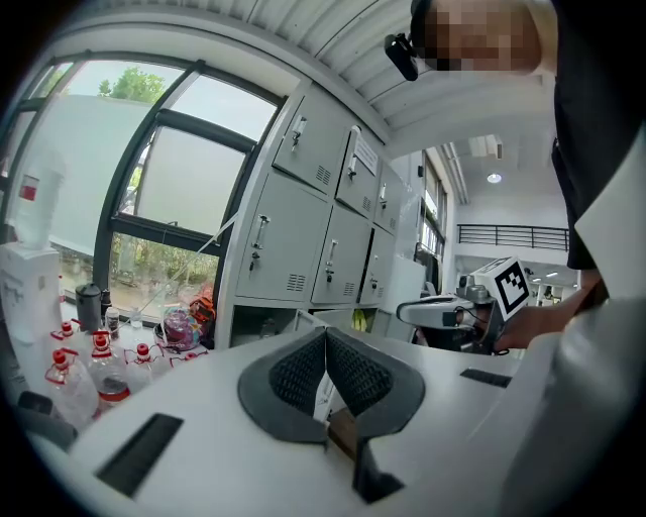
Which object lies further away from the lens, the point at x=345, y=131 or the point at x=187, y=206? the point at x=187, y=206
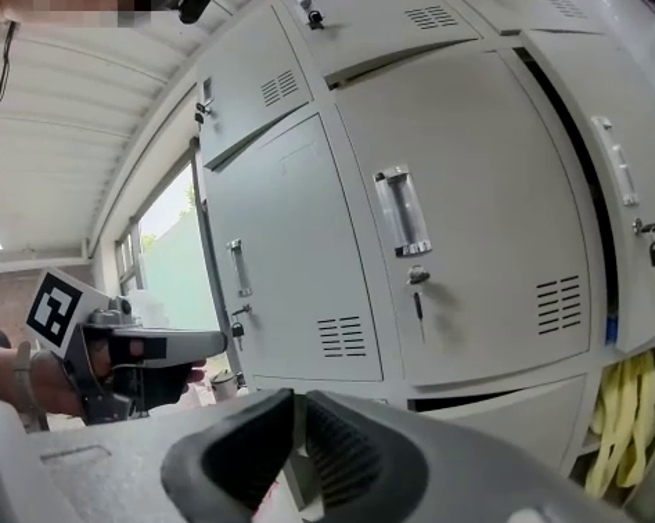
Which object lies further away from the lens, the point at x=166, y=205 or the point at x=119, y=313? the point at x=166, y=205
